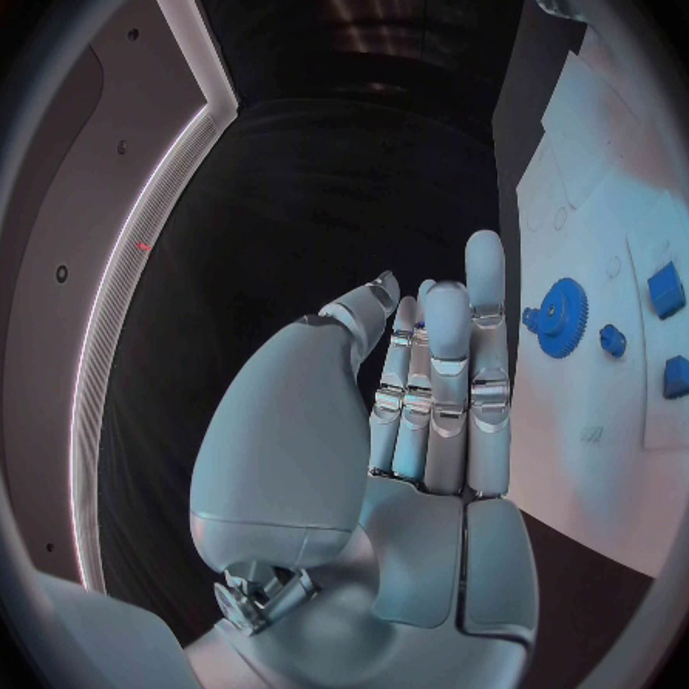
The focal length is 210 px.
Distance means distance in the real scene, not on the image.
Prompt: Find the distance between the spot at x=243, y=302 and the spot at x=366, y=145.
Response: Approx. 26.0 in.

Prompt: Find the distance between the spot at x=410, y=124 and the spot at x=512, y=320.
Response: Approx. 32.8 in.

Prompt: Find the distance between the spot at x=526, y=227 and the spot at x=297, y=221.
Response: Approx. 26.0 in.

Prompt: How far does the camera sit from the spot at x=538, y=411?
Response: Approx. 5.9 in.

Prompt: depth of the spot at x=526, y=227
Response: Approx. 8.1 in.

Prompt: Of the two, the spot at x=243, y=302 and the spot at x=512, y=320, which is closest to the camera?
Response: The spot at x=512, y=320.

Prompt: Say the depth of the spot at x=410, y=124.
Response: Approx. 26.5 in.

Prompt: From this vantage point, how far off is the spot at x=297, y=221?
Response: Approx. 26.8 in.

